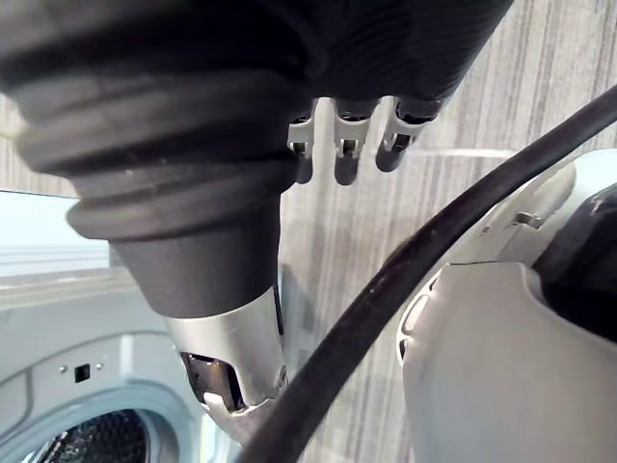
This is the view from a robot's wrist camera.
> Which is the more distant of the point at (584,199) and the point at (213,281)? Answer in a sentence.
Between the point at (584,199) and the point at (213,281), the object deeper in the scene is the point at (584,199).
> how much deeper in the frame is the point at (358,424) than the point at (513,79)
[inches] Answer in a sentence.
The point at (358,424) is farther from the camera than the point at (513,79) by 4.6 inches.
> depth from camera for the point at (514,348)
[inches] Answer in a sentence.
The point at (514,348) has a depth from the camera of 3.1 inches.
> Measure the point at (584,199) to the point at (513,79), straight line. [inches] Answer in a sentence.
Measured point to point, the point at (584,199) and the point at (513,79) are 15.5 inches apart.
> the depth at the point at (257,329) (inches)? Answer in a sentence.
The distance between the lens and the point at (257,329) is 2.8 inches.
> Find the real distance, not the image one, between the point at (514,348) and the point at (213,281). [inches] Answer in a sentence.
The point at (213,281) lies at a distance from the point at (514,348) of about 3.2 inches.
